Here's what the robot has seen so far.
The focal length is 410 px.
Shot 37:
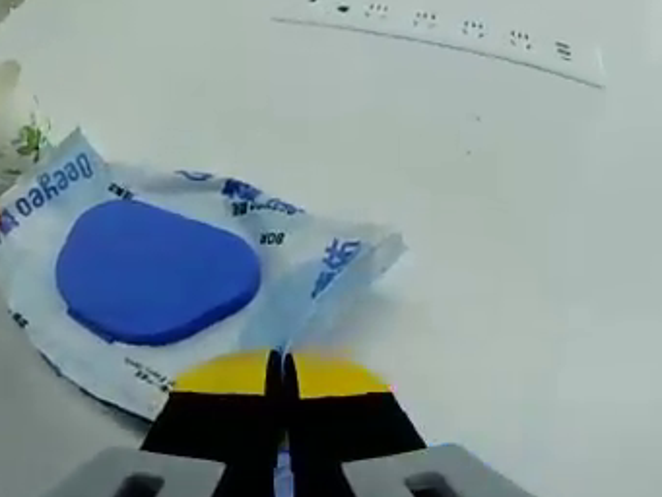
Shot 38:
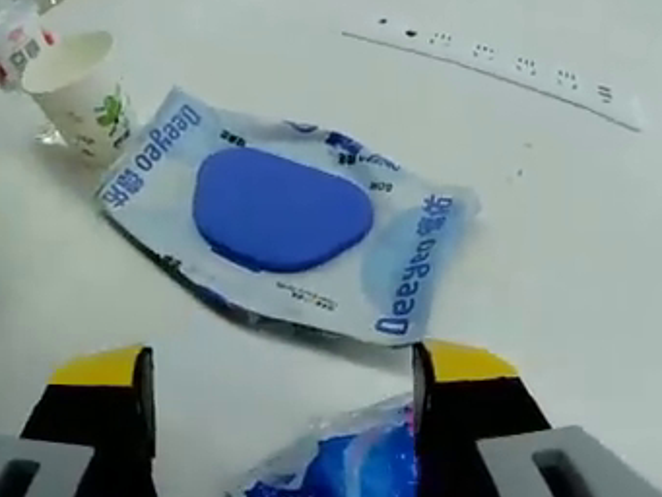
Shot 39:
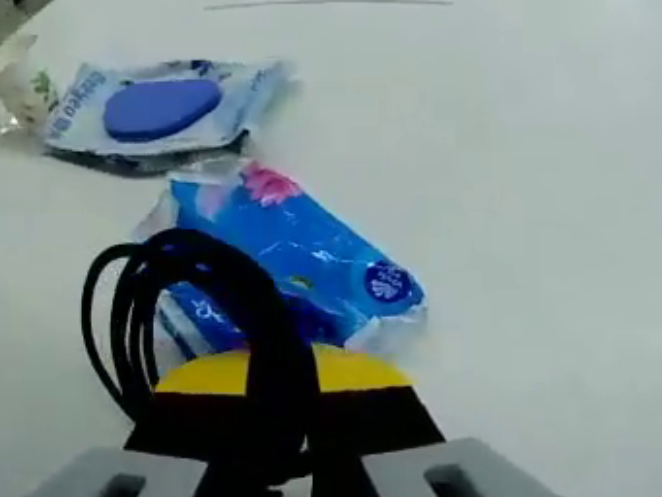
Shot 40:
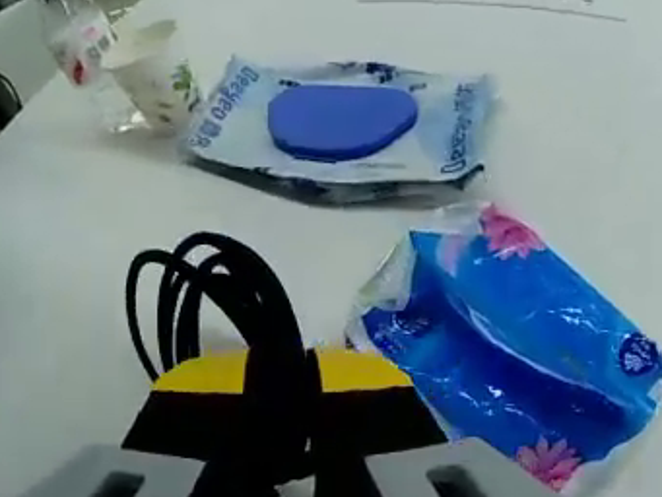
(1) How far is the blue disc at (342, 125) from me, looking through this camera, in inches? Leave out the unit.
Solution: 10.2
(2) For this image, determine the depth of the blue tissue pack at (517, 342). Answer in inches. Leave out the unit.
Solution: 5.9
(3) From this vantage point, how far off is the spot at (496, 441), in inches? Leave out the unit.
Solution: 5.7
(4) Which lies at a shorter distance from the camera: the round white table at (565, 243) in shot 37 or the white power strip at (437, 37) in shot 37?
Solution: round white table
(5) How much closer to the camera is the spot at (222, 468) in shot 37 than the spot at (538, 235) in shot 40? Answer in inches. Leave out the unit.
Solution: 5.4
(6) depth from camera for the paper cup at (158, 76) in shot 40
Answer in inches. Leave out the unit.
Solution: 10.4
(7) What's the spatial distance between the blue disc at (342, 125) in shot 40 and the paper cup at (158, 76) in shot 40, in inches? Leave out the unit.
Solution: 5.6
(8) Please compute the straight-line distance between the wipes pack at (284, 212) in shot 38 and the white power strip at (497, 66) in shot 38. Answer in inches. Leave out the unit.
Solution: 9.3
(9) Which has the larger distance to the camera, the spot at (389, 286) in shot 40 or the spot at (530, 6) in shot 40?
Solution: spot at (530, 6) in shot 40
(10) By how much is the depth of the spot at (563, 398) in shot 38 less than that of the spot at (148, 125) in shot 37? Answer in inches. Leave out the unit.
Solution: 3.1
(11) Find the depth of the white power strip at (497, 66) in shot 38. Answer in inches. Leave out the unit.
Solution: 12.3
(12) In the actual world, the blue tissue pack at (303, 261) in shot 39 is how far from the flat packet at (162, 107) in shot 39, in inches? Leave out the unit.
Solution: 7.3
